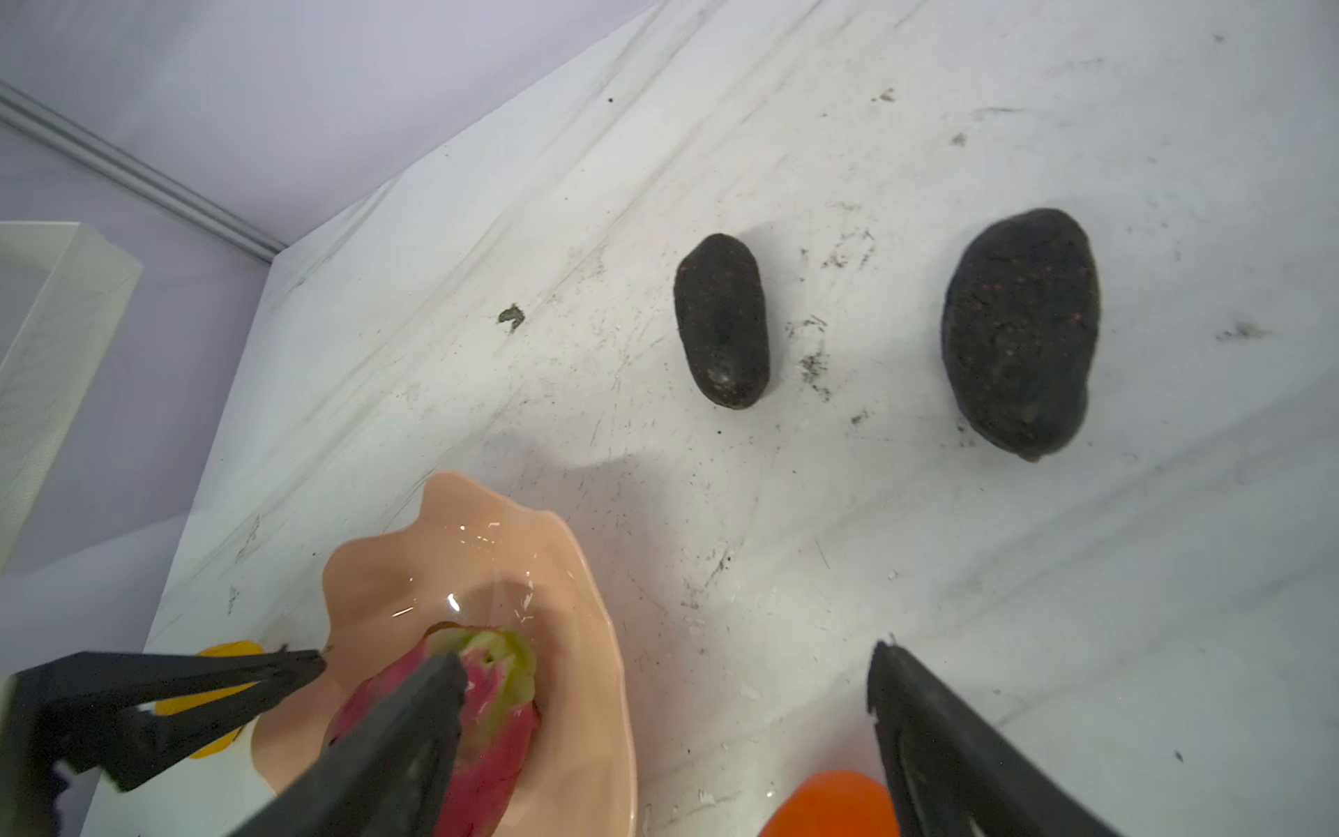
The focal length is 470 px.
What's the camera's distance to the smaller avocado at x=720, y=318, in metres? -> 0.238 metres
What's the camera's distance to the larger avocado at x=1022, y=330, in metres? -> 0.171 metres
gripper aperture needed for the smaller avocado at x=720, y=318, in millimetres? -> 46 millimetres
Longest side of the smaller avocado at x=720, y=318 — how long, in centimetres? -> 8.9 centimetres
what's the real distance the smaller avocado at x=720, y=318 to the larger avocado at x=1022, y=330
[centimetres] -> 12.3 centimetres
